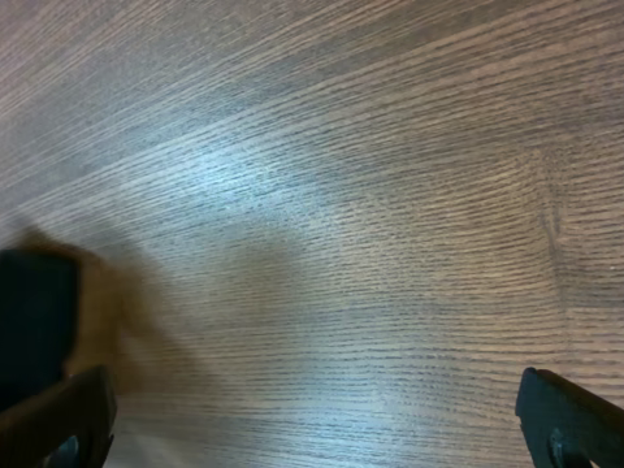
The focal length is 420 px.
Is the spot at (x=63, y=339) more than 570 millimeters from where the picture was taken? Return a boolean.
false
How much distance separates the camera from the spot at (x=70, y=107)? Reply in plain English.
Roughly 240 millimeters from the viewpoint.
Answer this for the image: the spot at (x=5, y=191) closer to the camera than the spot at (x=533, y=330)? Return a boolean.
false
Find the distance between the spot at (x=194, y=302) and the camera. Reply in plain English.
Approximately 227 millimeters.
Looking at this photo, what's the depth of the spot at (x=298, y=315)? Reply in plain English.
It's about 196 millimeters away.
